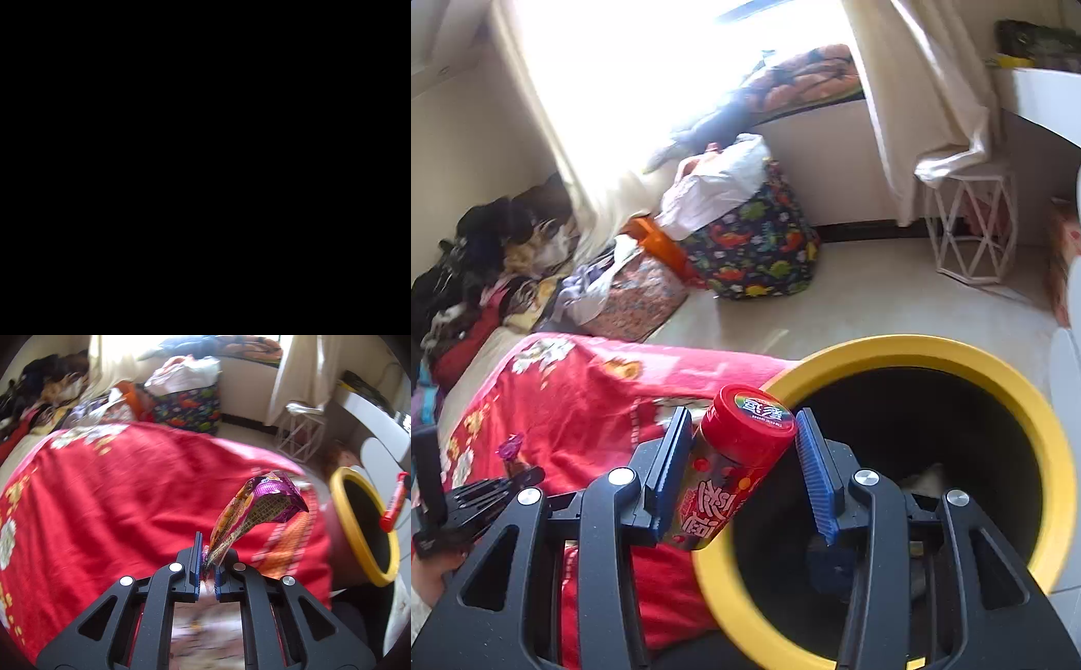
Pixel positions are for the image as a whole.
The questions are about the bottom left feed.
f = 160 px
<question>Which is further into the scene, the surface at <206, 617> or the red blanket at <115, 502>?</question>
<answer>red blanket at <115, 502></answer>
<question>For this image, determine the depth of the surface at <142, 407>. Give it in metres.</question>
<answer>1.251</answer>
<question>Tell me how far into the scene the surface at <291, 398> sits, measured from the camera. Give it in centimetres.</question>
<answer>87.4</answer>
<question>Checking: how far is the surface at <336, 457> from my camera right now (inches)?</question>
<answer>34.0</answer>
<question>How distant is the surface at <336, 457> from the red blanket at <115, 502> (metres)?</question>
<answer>1.342</answer>
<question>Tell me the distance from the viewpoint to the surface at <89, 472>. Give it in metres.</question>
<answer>0.201</answer>
